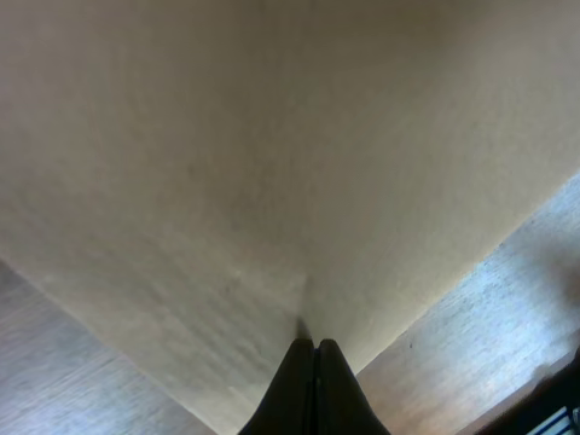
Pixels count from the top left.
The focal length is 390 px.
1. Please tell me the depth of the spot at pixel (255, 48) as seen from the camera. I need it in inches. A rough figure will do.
About 8 in
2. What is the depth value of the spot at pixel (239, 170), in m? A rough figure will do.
About 0.21 m
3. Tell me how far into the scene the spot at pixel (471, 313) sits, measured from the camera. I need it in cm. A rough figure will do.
About 28 cm
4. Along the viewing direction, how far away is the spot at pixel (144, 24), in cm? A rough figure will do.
About 18 cm
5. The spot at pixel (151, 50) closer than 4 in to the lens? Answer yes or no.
No
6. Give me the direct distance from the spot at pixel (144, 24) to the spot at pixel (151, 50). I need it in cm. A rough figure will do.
About 1 cm
